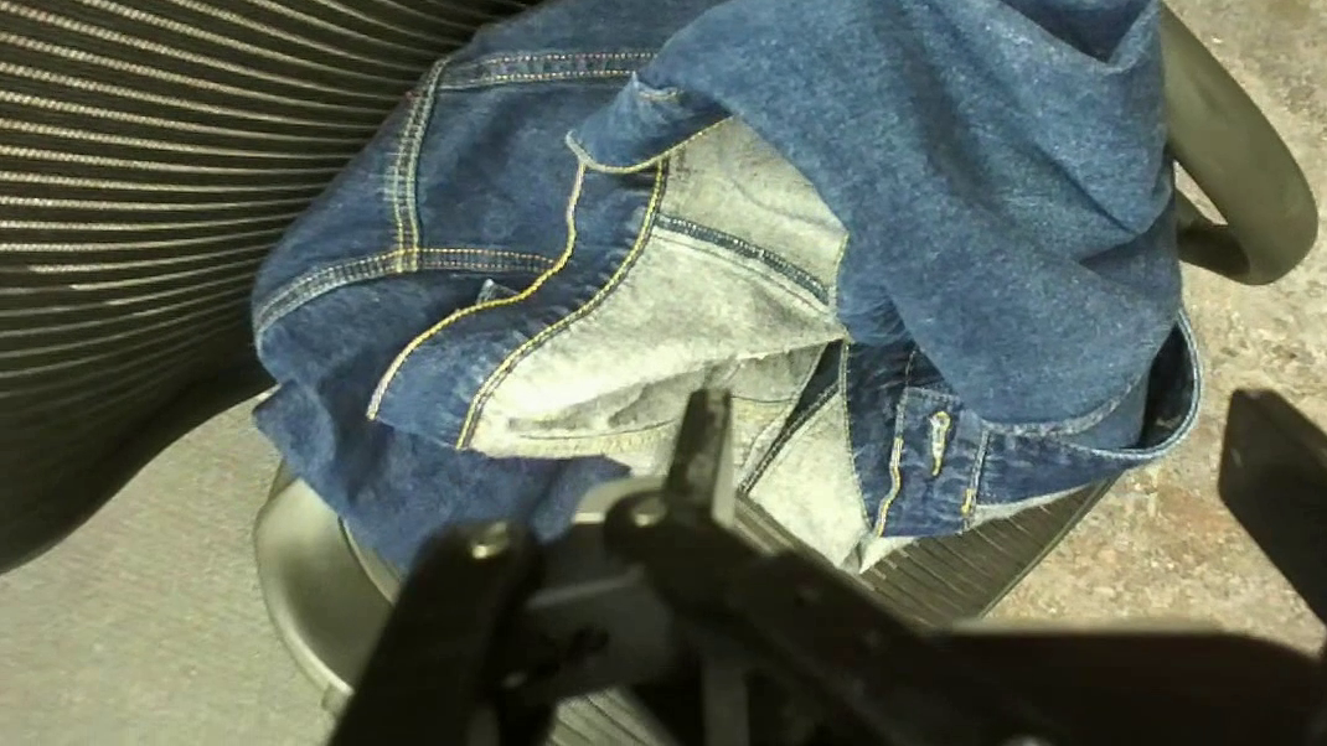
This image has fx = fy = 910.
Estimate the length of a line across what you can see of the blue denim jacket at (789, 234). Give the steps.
Physical size: about 38.0 cm
Opposite edges: (262, 270), (1172, 208)
Size in the image = sqrt((1172 - 262)^2 + (270 - 208)^2) = 912 px
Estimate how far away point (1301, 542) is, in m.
0.135
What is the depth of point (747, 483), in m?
0.515
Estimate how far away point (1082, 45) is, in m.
0.275
